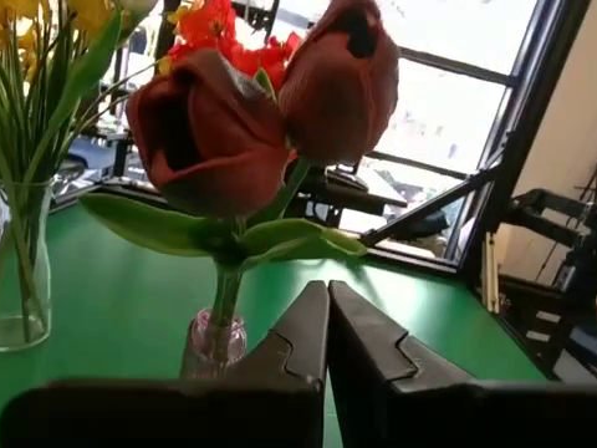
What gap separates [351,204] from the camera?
3.684ft

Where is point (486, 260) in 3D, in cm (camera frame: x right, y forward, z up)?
(34.2, 73.3, -6.7)

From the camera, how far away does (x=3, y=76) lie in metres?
0.261

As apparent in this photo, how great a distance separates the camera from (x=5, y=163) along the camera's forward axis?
28.2 cm

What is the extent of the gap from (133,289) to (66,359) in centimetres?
13.6

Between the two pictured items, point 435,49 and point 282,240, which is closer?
point 282,240

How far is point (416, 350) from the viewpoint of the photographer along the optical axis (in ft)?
0.221

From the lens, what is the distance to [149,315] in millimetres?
425

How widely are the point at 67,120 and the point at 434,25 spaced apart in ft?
11.758

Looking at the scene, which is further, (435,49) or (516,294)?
(435,49)

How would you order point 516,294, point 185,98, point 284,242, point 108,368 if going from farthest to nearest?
1. point 516,294
2. point 108,368
3. point 284,242
4. point 185,98

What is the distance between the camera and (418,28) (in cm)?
328.2

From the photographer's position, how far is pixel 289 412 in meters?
0.035

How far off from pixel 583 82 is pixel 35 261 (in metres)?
3.615

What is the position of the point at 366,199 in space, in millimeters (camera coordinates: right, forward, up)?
(187, 1115, 66)

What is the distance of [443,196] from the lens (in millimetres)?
740

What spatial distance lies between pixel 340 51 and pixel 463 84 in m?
3.670

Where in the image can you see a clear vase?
[11,269]
